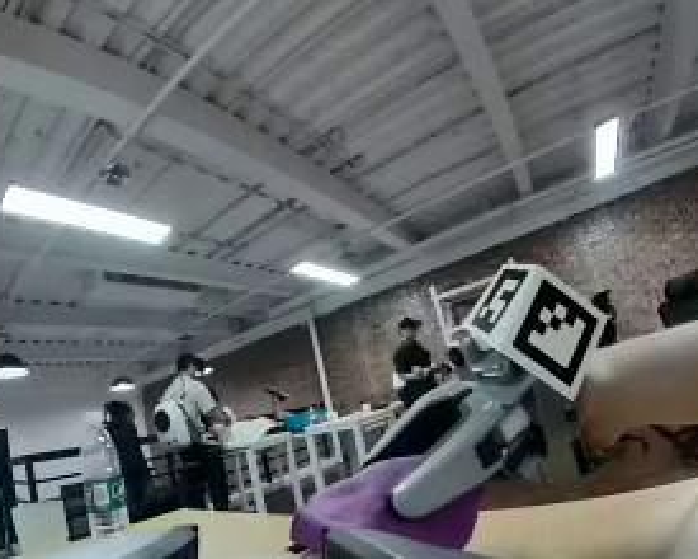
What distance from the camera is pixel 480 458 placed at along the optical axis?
21.9cm

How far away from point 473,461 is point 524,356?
7.3 cm

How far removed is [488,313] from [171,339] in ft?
17.80

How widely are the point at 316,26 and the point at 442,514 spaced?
266.6 centimetres

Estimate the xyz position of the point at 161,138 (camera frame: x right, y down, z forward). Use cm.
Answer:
(-111.2, -92.0, 217.6)

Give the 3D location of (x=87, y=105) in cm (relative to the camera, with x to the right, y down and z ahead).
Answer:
(-129.4, -98.1, 167.3)

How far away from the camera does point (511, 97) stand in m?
3.26

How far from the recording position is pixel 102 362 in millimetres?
4596

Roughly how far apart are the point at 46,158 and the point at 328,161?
232.7 cm

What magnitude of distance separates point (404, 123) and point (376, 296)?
252.4cm

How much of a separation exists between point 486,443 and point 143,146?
9.923ft

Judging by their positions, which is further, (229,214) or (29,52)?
(229,214)

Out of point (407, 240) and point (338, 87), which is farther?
point (407, 240)

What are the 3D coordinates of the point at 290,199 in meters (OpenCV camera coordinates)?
(-0.555, -0.799, 3.796)

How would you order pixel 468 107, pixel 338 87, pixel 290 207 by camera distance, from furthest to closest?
pixel 290 207, pixel 468 107, pixel 338 87

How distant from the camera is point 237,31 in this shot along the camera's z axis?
210.1 cm

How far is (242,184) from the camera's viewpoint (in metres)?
3.36

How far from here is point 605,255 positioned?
445.0 centimetres

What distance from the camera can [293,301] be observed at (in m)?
5.33

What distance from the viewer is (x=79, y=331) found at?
14.595 ft

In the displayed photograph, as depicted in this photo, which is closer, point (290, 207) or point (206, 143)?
point (206, 143)

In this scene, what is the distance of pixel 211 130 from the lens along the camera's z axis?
2.37 metres

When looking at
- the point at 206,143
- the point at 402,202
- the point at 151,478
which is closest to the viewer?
the point at 151,478
